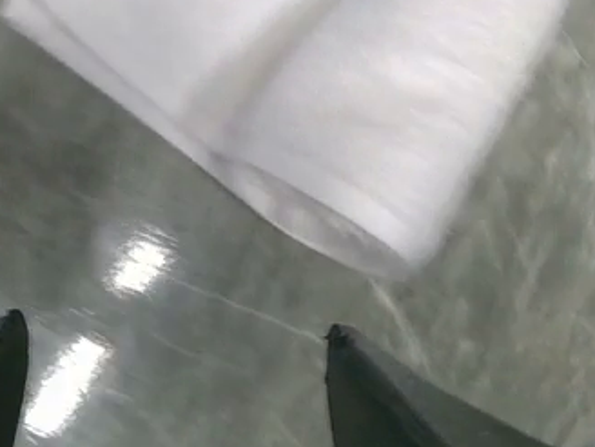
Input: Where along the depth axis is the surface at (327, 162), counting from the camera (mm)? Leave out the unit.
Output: 208
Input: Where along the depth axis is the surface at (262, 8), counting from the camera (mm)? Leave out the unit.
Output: 256
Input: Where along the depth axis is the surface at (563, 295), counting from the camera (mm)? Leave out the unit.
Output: 339
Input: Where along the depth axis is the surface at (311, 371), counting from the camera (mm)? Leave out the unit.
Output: 286
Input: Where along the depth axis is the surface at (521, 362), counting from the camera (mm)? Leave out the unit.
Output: 334
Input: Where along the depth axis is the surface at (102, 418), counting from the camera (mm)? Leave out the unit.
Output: 250
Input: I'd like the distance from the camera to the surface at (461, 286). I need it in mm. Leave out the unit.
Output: 313
